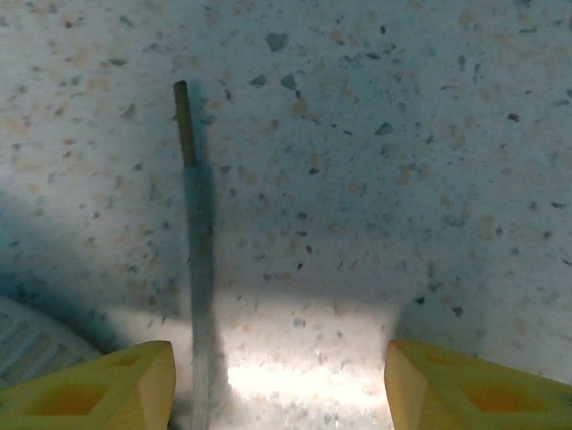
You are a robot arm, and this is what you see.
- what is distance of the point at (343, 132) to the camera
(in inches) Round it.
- Maybe 3 inches.
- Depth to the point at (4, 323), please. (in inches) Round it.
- Its depth is about 4 inches.
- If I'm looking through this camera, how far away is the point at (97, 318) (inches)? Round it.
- 4 inches from the camera.
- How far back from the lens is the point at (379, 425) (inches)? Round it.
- It's about 4 inches away.
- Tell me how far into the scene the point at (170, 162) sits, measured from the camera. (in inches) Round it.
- I'd say 4 inches.
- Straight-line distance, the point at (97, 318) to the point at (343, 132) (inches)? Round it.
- They're about 3 inches apart.
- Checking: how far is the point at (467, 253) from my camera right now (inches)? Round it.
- I'd say 4 inches.
